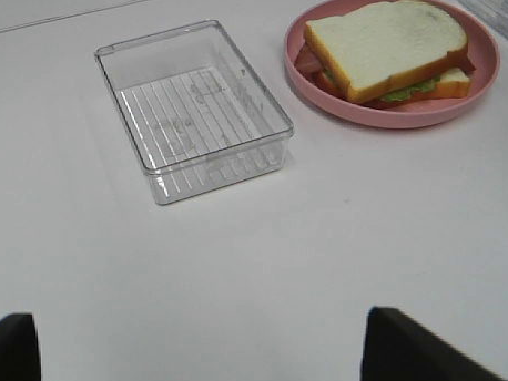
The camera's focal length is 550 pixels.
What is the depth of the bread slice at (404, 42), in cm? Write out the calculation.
Actual size ≈ 13.9 cm
Endpoints: (324, 64), (460, 27)
Size in the image = sqrt((460 - 324)^2 + (64 - 27)^2) = 141 px
Distance from the camera = focal length * actual size / size in the image = 550 * 13.9 / 141 = 54.2 cm
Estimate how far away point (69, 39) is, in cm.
65.2
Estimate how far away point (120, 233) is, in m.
0.46
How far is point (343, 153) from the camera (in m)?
0.51
